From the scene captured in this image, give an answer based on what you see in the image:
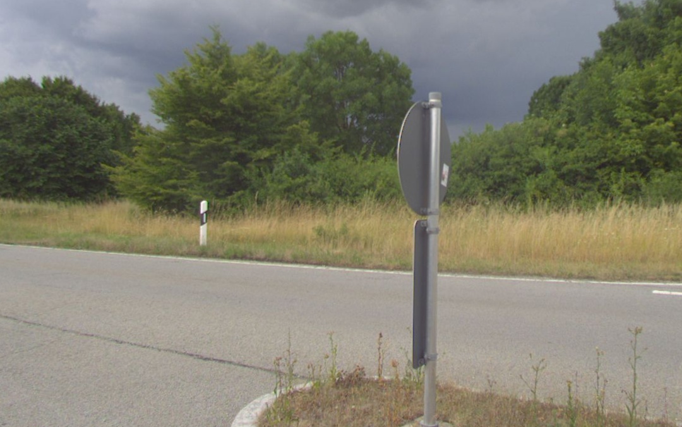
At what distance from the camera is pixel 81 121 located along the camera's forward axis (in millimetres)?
37576

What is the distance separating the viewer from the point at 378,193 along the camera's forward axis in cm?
2090

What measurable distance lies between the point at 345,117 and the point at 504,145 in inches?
278

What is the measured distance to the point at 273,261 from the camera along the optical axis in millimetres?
11661

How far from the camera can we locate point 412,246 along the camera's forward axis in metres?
13.6

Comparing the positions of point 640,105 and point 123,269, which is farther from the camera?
point 640,105

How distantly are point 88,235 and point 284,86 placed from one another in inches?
381

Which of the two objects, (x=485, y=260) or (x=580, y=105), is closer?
(x=485, y=260)

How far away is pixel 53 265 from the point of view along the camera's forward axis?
451 inches

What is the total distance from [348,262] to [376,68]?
17870 mm

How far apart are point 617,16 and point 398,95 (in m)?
11.3

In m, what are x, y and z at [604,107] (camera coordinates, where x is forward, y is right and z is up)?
(22.63, 9.83, 3.81)

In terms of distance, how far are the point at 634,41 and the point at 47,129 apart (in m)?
30.6

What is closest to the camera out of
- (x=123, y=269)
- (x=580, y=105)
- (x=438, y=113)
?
(x=438, y=113)

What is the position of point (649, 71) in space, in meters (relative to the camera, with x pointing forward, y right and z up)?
(22.72, 11.67, 5.16)

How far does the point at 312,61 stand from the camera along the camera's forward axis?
29.9 meters

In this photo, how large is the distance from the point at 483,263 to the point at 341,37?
19105 mm

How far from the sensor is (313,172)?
2165 cm

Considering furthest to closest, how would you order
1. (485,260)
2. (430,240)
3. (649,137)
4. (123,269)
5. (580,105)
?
(580,105)
(649,137)
(430,240)
(485,260)
(123,269)

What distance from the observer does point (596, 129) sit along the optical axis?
22.4 m

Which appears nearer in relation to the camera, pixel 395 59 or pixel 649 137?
pixel 649 137

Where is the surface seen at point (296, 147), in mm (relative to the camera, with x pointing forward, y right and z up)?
(22623, -1587, 2299)

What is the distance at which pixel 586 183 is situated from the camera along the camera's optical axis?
845 inches
